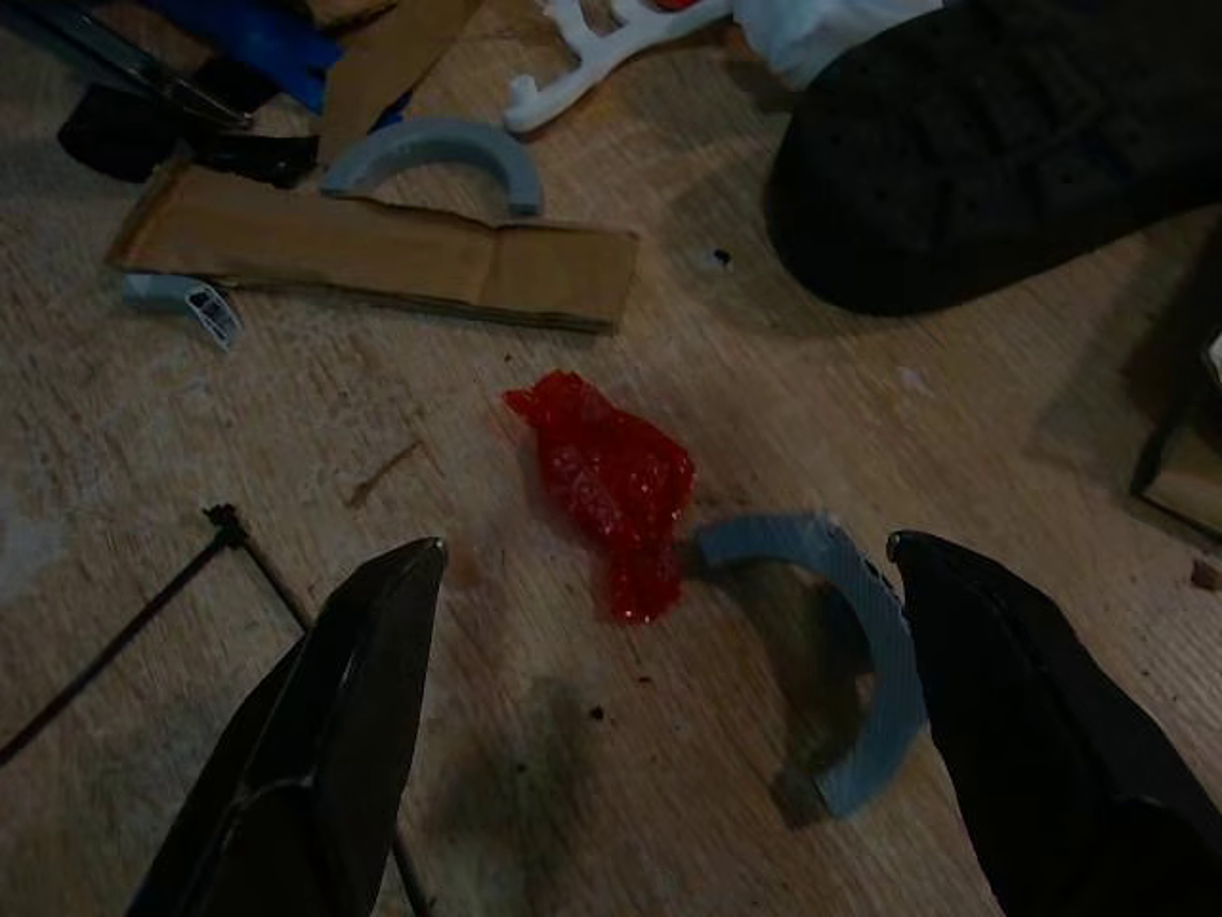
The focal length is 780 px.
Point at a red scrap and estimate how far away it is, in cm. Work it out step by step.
Position in the image: (613, 469)
Edges: (564, 373), (679, 587)
Size in the image = sqrt((679 - 564)**2 + (587 - 373)**2) = 243 px
Real size ~ 6.3 cm
Depth = focal length * real size / size in the image = 780 * 6.3 / 243 = 20.2 cm
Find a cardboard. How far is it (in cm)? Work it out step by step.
Position in the image: (201, 224)
Edges: (133, 214), (630, 282)
Size in the image = sqrt((630 - 133)**2 + (282 - 214)**2) = 502 px
Real size ~ 14.6 cm
Depth = focal length * real size / size in the image = 780 * 14.6 / 502 = 22.7 cm
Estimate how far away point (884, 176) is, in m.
0.191
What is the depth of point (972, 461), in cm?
19.2
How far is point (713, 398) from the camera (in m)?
0.203
